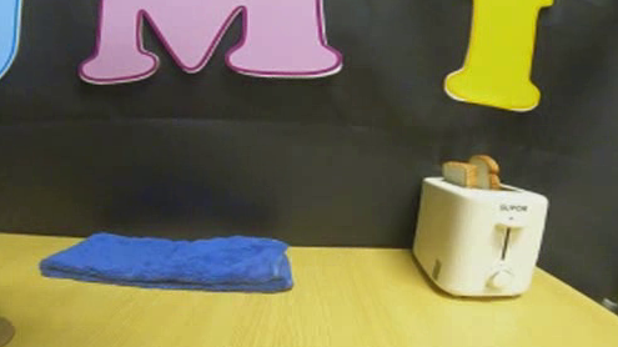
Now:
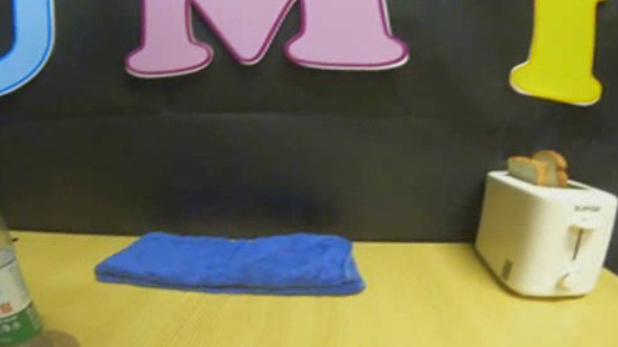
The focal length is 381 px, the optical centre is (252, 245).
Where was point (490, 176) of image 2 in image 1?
[425, 182]
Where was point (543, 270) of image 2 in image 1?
[472, 269]
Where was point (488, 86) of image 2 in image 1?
[423, 93]
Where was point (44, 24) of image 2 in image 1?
[10, 31]
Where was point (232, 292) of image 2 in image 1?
[163, 288]
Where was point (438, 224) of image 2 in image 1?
[374, 228]
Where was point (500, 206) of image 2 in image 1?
[432, 210]
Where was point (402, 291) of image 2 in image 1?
[330, 289]
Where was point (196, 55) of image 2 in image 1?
[144, 63]
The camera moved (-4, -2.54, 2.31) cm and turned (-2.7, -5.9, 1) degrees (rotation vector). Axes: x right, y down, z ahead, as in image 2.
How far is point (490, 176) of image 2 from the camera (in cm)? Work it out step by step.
Same point in image 1: (425, 182)
Lens distortion: too large to triangulate
Depth by eye ≈ 49.2 cm
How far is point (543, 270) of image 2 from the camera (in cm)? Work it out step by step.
Same point in image 1: (472, 269)
Lens distortion: too large to triangulate
Depth by eye ≈ 36.8 cm
